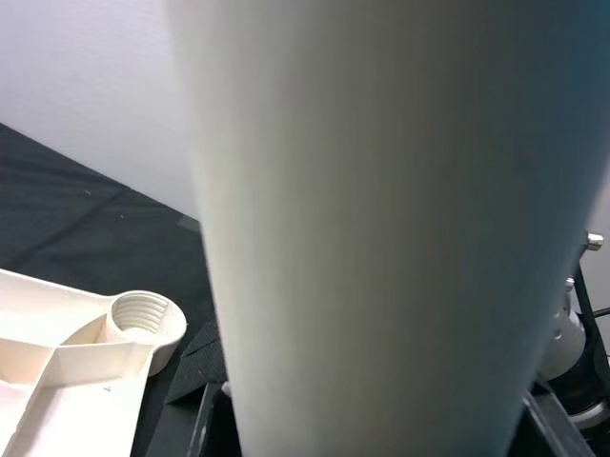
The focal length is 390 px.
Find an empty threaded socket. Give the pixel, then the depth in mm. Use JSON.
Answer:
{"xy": [139, 319], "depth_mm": 302}

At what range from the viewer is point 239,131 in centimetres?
4.3

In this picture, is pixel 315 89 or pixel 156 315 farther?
pixel 156 315

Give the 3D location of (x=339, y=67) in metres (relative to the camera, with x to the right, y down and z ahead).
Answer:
(0.003, -0.015, 0.038)

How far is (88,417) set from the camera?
0.784 ft

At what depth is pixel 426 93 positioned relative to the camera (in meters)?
0.038

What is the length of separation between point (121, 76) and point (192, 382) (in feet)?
1.804

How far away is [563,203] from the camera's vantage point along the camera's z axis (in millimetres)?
45

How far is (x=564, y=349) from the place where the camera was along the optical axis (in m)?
0.219

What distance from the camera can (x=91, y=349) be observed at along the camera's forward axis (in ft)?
0.812

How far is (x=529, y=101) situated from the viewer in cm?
3.9

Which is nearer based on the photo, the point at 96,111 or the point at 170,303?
the point at 170,303

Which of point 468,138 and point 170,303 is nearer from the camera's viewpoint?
point 468,138

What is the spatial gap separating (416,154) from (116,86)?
0.578 m

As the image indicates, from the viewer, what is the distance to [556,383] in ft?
0.769

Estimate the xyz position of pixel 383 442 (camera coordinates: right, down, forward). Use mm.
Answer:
(10, 29, 53)
